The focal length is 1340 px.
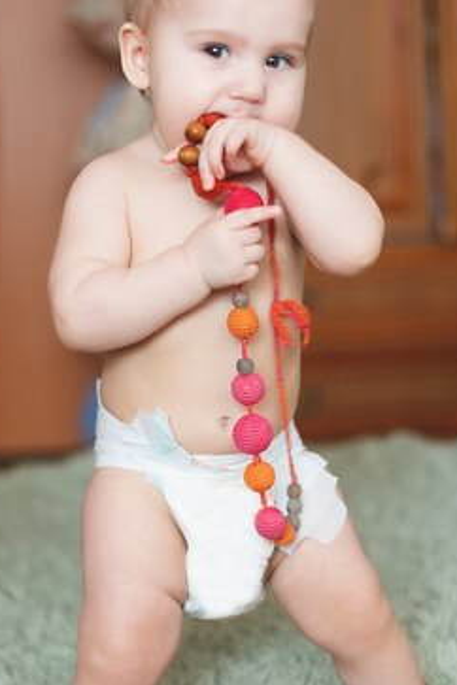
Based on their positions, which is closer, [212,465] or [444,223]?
[212,465]

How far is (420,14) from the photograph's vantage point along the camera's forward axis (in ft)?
7.26

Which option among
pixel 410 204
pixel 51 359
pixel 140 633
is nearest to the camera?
pixel 140 633

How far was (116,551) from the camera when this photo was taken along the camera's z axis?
92 cm

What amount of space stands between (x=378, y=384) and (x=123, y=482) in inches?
54.1

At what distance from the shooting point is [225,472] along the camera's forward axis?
0.96 m

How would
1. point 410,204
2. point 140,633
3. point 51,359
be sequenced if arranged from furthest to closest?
point 51,359 > point 410,204 > point 140,633

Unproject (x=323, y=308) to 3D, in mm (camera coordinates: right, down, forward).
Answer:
(159, -57, 2238)

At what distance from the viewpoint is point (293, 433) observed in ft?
3.34

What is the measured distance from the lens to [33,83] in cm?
259

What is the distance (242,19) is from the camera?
3.04 ft

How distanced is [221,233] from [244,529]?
21cm

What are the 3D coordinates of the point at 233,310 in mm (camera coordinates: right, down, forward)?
(3, -23, 948)

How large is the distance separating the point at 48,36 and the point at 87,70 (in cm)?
10

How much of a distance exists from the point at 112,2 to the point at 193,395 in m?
1.47

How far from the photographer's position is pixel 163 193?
0.98 m

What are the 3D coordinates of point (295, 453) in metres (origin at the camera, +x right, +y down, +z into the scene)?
(0.05, 0.08, 1.01)

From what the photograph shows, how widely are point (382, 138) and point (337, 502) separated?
1.32 meters

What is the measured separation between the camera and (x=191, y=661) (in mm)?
1185

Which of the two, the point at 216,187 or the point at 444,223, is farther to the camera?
the point at 444,223

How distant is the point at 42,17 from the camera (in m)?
2.58

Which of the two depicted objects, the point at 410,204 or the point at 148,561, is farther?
the point at 410,204

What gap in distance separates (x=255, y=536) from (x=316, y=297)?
1.31 meters
